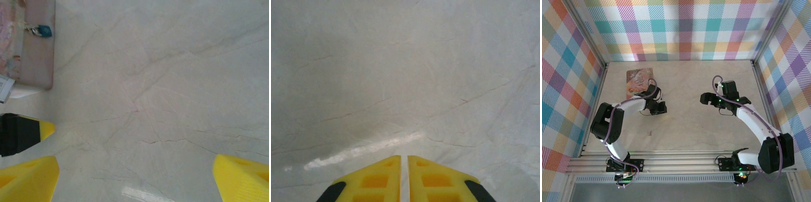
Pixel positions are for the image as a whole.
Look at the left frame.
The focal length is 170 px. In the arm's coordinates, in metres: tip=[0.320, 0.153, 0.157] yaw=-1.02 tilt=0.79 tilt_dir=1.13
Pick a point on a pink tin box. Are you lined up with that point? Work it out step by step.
Pink tin box: at (38, 54)
Where the gripper would land if it went straight down: (188, 145)
Error right in the image ~ -0.297 m
Error up in the image ~ 0.186 m
Image right, in the arm's axes = (cos(yaw), sin(yaw)) = (cos(-1.02), sin(-1.02)) = (0.523, -0.852)
Image up, in the arm's axes = (-sin(yaw), cos(yaw)) = (0.852, 0.523)
Move = error right * image right + error up * image up = -0.297 * (0.523, -0.852) + 0.186 * (0.852, 0.523) = (0.003, 0.350) m
Target = tip + move = (0.320, 0.153) + (0.003, 0.350) = (0.323, 0.503) m
Length of the move = sqrt(0.003**2 + 0.350**2) = 0.350 m
Lined up (within 0.02 m)? 0.350 >= 0.02, so no
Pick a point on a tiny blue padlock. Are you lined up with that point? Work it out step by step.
Tiny blue padlock: at (43, 30)
Where the gripper would land if it went straight down: (188, 145)
Error right in the image ~ -0.292 m
Error up in the image ~ 0.245 m
Image right, in the arm's axes = (cos(yaw), sin(yaw)) = (cos(-1.02), sin(-1.02)) = (0.523, -0.852)
Image up, in the arm's axes = (-sin(yaw), cos(yaw)) = (0.852, 0.523)
Move = error right * image right + error up * image up = -0.292 * (0.523, -0.852) + 0.245 * (0.852, 0.523) = (0.056, 0.377) m
Target = tip + move = (0.320, 0.153) + (0.056, 0.377) = (0.376, 0.530) m
Length of the move = sqrt(0.056**2 + 0.377**2) = 0.381 m
Lined up (within 0.02 m)? 0.381 >= 0.02, so no
